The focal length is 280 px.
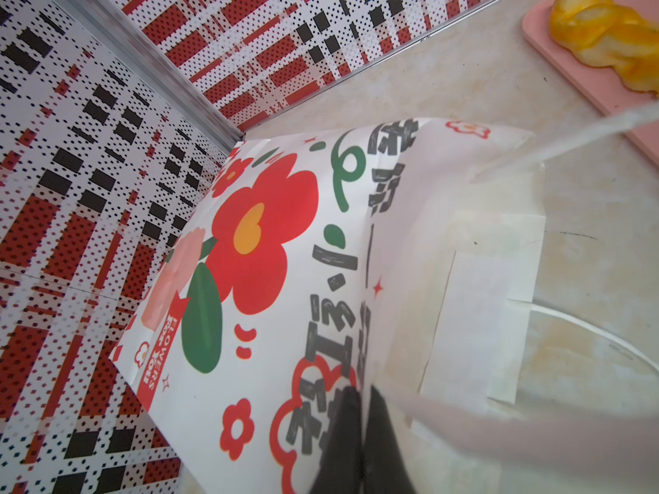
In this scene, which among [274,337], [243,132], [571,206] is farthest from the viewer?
[243,132]

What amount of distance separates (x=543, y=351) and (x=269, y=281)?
0.192 m

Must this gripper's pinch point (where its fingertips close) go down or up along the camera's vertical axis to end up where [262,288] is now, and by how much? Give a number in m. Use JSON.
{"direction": "up", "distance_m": 0.030}

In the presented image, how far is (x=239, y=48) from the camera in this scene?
45.5 cm

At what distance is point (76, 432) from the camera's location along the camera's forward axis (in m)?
0.293

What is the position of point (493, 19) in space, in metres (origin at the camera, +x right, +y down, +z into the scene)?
(0.214, -0.277, 0.336)

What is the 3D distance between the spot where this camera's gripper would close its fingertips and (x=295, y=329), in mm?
48

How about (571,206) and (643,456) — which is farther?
(571,206)

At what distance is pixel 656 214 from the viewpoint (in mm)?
175

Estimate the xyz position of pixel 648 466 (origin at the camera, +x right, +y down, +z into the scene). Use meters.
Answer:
(0.180, 0.116, 0.137)

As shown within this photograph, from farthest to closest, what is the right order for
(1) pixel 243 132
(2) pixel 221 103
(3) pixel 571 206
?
(1) pixel 243 132 > (2) pixel 221 103 > (3) pixel 571 206

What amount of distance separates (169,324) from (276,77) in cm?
44.8

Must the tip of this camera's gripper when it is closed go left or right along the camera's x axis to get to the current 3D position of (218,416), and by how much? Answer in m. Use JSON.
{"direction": "left", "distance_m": 0.061}

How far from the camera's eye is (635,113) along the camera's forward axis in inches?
7.88

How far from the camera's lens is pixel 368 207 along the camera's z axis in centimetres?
13.9

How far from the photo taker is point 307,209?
15.2cm

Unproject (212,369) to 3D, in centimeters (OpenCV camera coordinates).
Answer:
(-5.8, 5.7, 14.8)

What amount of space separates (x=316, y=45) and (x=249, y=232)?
412mm

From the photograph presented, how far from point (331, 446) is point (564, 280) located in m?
0.214

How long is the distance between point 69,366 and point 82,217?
148 millimetres

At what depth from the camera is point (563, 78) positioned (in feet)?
0.837

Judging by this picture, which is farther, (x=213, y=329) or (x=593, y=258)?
(x=593, y=258)

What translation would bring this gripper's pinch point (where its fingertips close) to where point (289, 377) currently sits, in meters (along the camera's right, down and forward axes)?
(-0.027, 0.003, 0.031)

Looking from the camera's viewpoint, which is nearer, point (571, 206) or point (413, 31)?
point (571, 206)

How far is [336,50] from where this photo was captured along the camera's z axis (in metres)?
0.461

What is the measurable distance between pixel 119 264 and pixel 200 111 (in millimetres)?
284

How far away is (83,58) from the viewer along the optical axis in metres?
0.390
